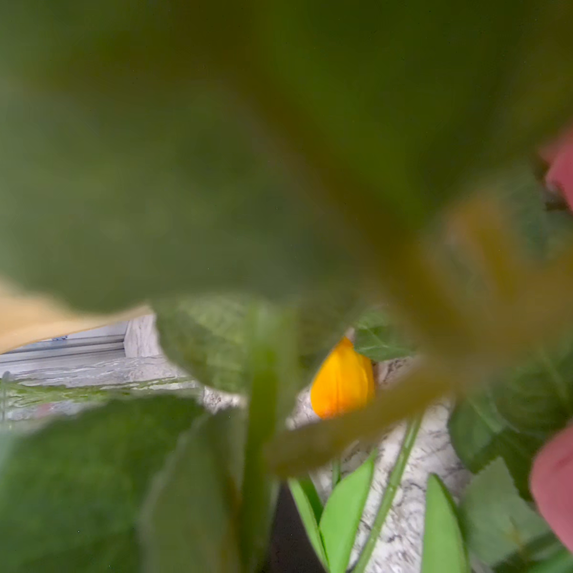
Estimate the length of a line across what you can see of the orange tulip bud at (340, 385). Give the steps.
Actual size ≈ 4.1 cm
Edge pixels: (315, 413), (367, 357)
Size in pixels = √((367 - 315)² + (413 - 357)²) = 76 px
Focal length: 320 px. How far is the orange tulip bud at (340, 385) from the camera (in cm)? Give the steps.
Distance = focal length × actual size / size in pixels = 320 × 4.1 / 76 = 17.3 cm
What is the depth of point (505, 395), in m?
0.108
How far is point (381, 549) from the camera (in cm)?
18.0
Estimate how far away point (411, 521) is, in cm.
16.5
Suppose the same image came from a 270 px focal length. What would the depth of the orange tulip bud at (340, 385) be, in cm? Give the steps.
Distance = focal length × actual size / size in pixels = 270 × 4.1 / 76 = 14.6 cm
